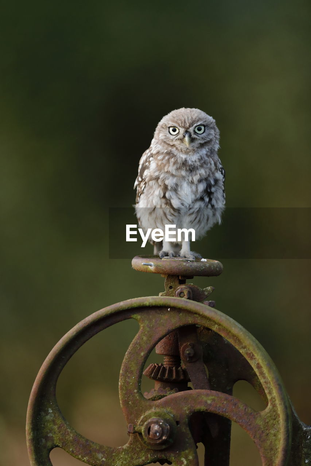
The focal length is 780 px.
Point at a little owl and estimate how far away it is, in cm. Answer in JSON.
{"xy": [181, 179], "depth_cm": 103.9}
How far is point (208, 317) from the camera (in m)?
0.789
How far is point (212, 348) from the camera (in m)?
0.861
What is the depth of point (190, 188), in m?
1.041
